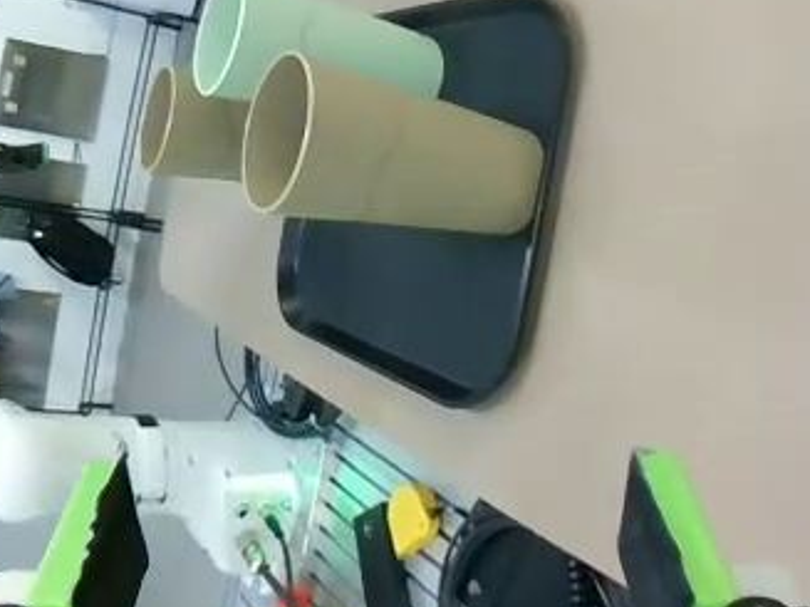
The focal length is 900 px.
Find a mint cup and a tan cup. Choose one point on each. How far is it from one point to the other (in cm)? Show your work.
Mint cup: pixel (256, 18), depth: about 53.8 cm
Tan cup: pixel (340, 147), depth: about 43.2 cm
Offset across the image: about 10.5 cm
Depth offset = 53.8 - 43.2 = 10.6 cm
Total distance = sqrt(offset across the image^2 + depth offset^2) = sqrt(10.5^2 + 10.6^2) = 14.9 cm
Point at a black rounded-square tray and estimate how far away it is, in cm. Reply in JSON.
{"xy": [417, 303], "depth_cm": 61.2}
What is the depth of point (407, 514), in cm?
80.6
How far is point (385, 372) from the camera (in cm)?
60.7
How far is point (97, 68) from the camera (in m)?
4.132
